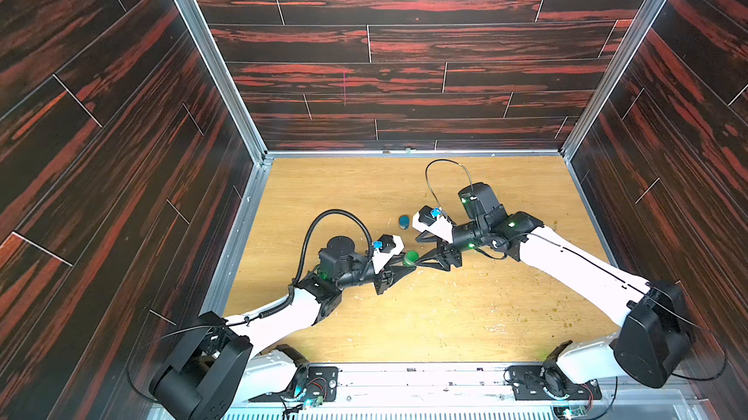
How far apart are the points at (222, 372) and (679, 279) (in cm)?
96.4
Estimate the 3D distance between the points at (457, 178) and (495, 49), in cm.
44.9
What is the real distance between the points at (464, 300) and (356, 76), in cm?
72.7
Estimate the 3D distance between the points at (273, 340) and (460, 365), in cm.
47.9
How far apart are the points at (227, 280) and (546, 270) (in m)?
0.86
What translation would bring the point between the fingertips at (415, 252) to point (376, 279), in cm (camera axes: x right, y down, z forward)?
-8.9, 5.5, -3.5
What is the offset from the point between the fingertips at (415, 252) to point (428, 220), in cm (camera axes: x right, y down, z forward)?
2.1, -8.6, -10.8
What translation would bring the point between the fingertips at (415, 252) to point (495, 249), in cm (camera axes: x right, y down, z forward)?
14.1, -3.7, -15.6
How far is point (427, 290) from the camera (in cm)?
89.8
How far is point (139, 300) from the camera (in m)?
0.69
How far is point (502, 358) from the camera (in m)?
0.80
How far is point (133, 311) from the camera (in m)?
0.68
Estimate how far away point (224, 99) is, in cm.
102.3
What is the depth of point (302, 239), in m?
0.72
